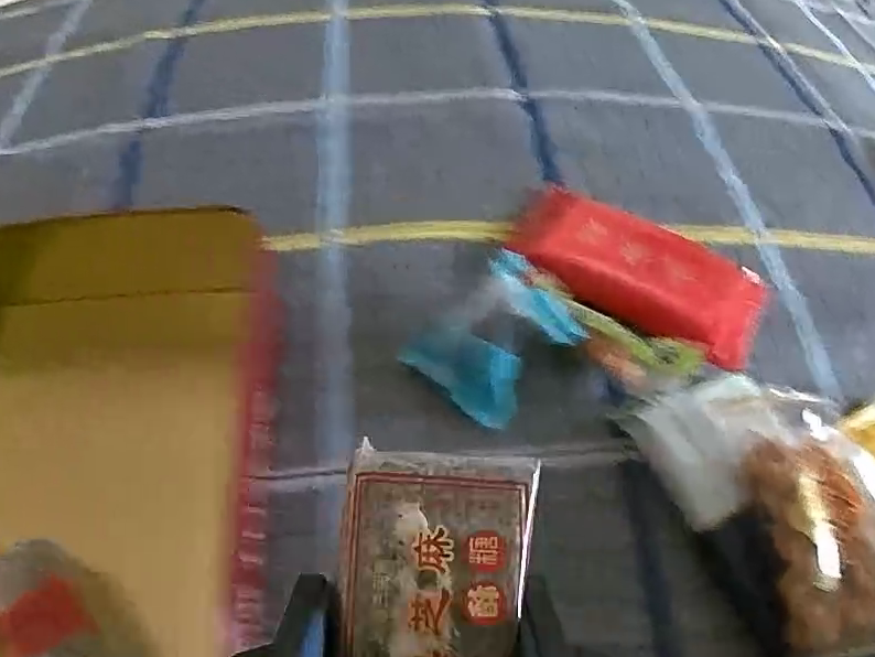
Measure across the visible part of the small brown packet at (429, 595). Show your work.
Actual size ≈ 2.9 cm
Endpoints: (341, 586), (519, 605)
Size in the image = √((519 - 341)² + (605 - 586)²) = 179 px
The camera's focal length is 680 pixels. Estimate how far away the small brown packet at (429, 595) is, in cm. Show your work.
Distance from the camera = focal length × actual size / size in the image = 680 × 2.9 / 179 = 11.0 cm
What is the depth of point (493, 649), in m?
0.106
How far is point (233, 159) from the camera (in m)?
0.310
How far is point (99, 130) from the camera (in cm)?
32.6
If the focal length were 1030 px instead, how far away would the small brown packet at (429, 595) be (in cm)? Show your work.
Distance from the camera = focal length × actual size / size in the image = 1030 × 2.9 / 179 = 16.7 cm
